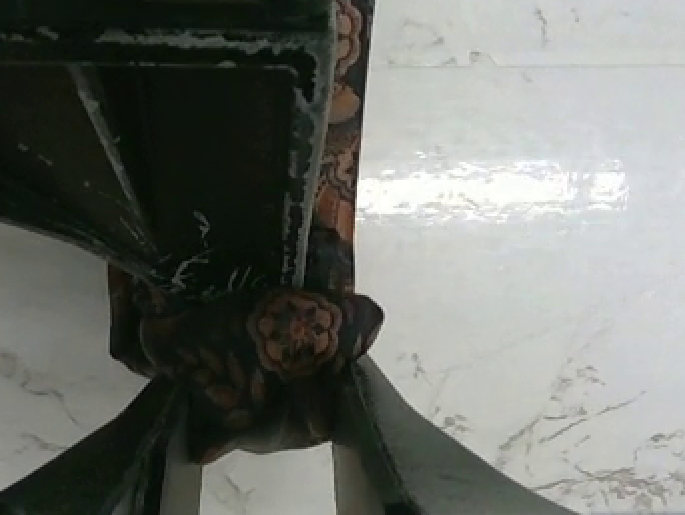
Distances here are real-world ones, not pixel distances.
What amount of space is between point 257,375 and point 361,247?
0.04 meters

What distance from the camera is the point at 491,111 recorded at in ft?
0.51

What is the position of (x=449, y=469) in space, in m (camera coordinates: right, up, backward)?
(0.012, -0.023, -0.088)

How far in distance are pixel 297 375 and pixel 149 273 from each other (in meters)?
0.03

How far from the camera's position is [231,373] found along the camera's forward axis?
0.416 ft

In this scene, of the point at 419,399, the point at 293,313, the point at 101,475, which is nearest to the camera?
the point at 101,475

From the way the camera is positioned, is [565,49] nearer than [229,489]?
Yes

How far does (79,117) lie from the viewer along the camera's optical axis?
9.2 cm

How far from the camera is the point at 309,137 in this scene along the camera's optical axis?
86 mm

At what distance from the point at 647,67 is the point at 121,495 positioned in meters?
0.13

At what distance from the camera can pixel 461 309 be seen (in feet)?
0.56

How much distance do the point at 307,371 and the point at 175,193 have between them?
0.04 metres

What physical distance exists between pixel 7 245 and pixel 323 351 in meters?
0.07

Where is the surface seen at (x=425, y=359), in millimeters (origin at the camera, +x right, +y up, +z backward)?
(18, -22, -172)

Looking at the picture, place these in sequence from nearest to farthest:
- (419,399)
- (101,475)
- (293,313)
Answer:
(101,475) < (293,313) < (419,399)

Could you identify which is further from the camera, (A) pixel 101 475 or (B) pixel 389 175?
(B) pixel 389 175

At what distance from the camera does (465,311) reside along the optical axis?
0.556ft

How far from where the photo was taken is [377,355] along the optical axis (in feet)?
0.56

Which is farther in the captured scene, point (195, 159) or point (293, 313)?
point (293, 313)

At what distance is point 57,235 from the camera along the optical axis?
0.11 meters

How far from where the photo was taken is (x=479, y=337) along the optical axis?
0.565 feet

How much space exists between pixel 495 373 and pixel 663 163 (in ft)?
0.18

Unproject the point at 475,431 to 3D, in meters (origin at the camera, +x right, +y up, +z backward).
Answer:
(0.030, -0.039, -0.181)
